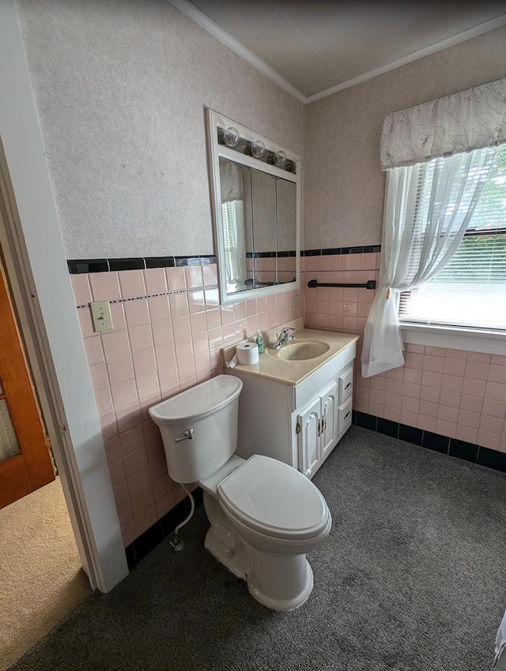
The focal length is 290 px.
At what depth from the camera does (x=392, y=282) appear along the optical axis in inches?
75.1

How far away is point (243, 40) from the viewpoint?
1.46 m

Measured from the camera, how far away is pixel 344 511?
1620mm

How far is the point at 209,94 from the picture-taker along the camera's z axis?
55.4 inches

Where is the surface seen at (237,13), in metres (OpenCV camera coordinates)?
(-0.07, -1.45, 1.29)

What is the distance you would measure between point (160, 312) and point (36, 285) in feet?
1.54

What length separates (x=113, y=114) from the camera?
1.07 m

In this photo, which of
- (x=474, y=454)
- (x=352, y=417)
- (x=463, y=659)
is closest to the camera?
(x=463, y=659)

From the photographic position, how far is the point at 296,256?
224 cm

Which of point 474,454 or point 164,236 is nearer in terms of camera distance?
point 164,236

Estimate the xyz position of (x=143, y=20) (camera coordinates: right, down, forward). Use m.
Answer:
(-0.42, -1.22, 1.12)

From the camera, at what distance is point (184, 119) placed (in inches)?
51.8

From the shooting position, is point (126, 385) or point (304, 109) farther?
point (304, 109)

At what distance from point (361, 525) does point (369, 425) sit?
2.97 ft

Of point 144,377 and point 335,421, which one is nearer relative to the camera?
point 144,377

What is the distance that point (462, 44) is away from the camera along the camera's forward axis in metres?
1.50

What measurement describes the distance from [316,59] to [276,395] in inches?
74.6

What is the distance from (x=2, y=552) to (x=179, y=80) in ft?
8.06

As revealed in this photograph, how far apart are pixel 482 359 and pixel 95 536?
7.39ft

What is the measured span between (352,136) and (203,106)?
1063mm

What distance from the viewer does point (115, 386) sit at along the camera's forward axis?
1195mm

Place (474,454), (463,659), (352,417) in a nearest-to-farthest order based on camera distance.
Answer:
(463,659) < (474,454) < (352,417)

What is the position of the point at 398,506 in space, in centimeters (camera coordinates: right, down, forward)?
(82, 97, 163)
